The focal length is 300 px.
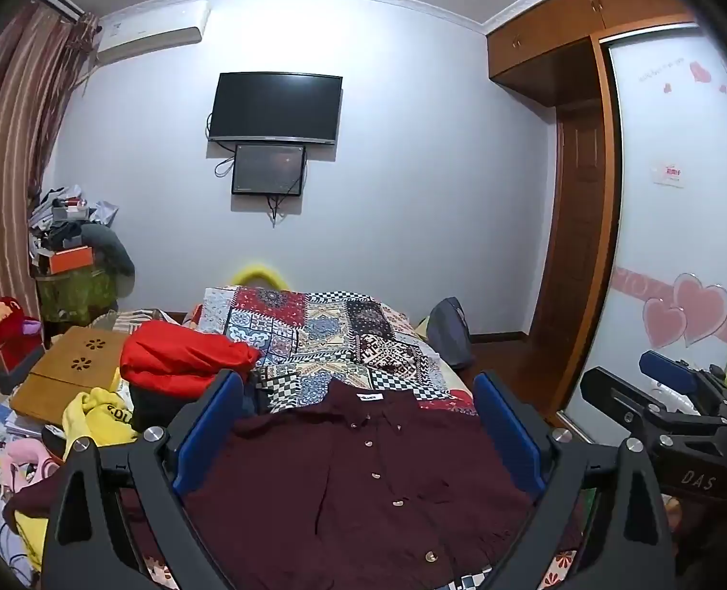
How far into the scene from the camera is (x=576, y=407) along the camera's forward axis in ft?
3.622

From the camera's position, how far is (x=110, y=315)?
3.056 ft

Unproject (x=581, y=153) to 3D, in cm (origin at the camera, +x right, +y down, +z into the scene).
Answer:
(164.1, -104.8, 156.3)

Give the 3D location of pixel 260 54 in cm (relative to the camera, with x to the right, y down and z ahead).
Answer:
(-61.0, -144.5, 124.6)

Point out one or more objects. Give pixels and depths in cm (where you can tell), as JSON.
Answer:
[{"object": "dark maroon button-front shirt", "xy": [357, 481], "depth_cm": 35.0}, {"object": "patchwork bedspread", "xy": [319, 328], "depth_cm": 94.1}, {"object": "wooden board", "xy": [69, 371]}, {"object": "red garment", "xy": [180, 357], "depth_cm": 40.7}, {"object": "yellow garment", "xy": [98, 414]}]

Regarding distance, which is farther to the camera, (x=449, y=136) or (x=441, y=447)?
(x=449, y=136)

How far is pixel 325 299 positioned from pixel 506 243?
5.209 ft

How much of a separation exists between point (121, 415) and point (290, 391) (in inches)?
15.06

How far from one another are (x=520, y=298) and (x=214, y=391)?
2.525 m

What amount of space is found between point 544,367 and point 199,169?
2676 mm

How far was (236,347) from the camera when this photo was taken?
48.7cm

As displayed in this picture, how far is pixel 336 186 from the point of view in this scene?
1.627 meters

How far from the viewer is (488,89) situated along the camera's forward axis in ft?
5.329

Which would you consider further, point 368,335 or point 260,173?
point 260,173

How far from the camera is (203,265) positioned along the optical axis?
5.156ft

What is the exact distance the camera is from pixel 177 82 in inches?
45.89

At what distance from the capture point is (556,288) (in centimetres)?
193.9
